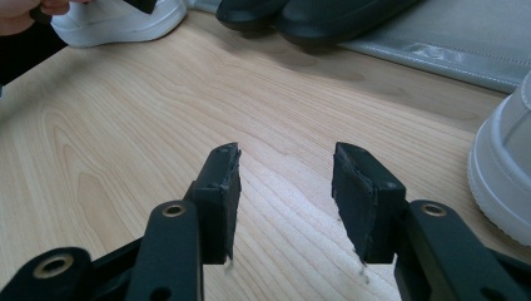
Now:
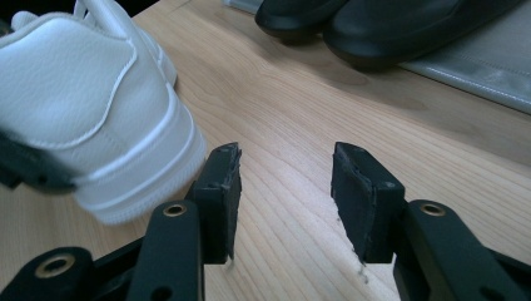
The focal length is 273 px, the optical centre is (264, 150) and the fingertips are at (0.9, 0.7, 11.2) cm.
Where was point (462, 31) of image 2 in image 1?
[388, 14]
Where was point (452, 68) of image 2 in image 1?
[383, 44]
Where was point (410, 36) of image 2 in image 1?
[344, 18]
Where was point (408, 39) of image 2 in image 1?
[343, 21]
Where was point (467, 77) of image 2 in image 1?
[394, 50]
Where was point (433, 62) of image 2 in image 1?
[368, 40]
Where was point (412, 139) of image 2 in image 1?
[353, 104]
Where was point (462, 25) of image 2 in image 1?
[387, 8]
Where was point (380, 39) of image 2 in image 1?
[321, 22]
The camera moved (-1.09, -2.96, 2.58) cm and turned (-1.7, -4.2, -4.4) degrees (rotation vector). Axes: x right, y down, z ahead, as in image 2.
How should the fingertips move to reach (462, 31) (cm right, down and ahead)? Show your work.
In image 1: (388, 14)
Lens distortion: small
Corrected for the turn = (388, 14) rotated by (1.7, 4.2, 4.4) degrees = (426, 9)
Disparity in x = 426 - 462 = -36 px
Pixels from centre = 426 - 264 = 162 px
Depth = (focal length × move right - pixels from centre × move ahead) / disparity = (273 × (-1.09) - 162 × 2.58) / (-36) = (-297.57 - 417.96) / (-36) = -715.53 / (-36) = 19.9 cm
Right of the camera ≈ 14.6 cm
Down from the camera ≈ -8.7 cm
From the fingertips = (right, down, depth) - fingertips = (14.6, -8.7, 19.9) - (0.9, 0.7, 11.2) = (13.7, -9.4, 8.7) cm
Would the fingertips close on that exact spot? no
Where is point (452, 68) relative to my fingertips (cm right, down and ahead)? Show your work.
In image 1: (383, 44)
Lens distortion: small
Corrected for the turn = (383, 44) rotated by (1.7, 4.2, 4.4) degrees = (418, 41)
Disparity in x = 418 - 452 = -34 px
Pixels from centre = 418 - 264 = 154 px
Depth = (focal length × move right - pixels from centre × move ahead) / disparity = (273 × (-1.09) - 154 × 2.58) / (-34) = (-297.57 - 397.32) / (-34) = -694.89 / (-34) = 20.4 cm
Right of the camera ≈ 14.2 cm
Down from the camera ≈ -6.2 cm
From the fingertips = (right, down, depth) - fingertips = (14.2, -6.2, 20.4) - (0.9, 0.7, 11.2) = (13.3, -6.9, 9.2) cm
Would the fingertips close on that exact spot? no
